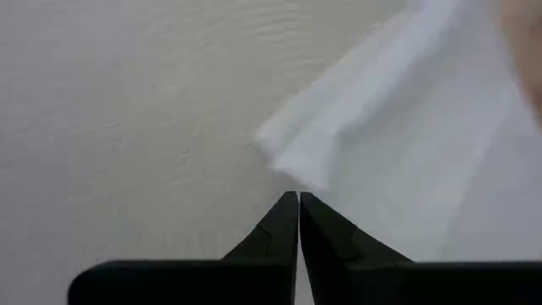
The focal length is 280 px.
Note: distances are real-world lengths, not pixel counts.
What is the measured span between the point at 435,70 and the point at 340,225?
17.3 centimetres

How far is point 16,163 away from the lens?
10.2 cm

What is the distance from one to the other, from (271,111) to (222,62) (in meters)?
0.035

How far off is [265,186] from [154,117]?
62 mm

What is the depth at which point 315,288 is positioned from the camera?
0.082m

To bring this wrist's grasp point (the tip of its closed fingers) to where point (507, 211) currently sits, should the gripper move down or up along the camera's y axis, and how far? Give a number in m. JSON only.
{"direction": "down", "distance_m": 0.026}

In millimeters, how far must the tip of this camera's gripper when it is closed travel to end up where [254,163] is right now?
39

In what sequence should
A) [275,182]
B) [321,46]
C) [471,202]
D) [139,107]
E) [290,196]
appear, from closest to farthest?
[290,196] → [139,107] → [275,182] → [321,46] → [471,202]

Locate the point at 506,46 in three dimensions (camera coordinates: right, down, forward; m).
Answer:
(0.200, -0.094, 0.233)

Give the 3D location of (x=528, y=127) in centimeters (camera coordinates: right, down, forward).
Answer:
(22.5, -2.4, 23.9)

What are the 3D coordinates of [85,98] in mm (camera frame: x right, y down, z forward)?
(-78, -23, 113)

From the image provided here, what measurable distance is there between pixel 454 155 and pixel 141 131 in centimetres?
20.5

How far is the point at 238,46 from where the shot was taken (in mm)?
141

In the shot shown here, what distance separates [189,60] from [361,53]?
10.5cm

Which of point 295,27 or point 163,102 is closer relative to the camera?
point 163,102

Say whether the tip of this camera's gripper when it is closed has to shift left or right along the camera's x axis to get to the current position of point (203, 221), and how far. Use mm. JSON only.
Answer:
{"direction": "left", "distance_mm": 43}

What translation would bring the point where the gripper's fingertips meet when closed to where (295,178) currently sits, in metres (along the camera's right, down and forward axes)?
(0.002, -0.007, 0.034)

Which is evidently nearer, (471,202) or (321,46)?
(321,46)

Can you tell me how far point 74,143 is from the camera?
0.110 m

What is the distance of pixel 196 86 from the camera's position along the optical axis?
0.131 m

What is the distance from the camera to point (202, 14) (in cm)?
13.5

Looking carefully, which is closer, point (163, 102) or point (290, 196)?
point (290, 196)

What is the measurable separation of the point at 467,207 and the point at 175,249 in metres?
0.199

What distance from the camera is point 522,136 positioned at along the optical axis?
0.234m

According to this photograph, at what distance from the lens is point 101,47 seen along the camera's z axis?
0.382ft

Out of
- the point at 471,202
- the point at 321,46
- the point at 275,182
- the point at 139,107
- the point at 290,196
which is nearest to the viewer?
the point at 290,196

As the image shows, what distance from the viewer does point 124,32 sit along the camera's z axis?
12.1 centimetres
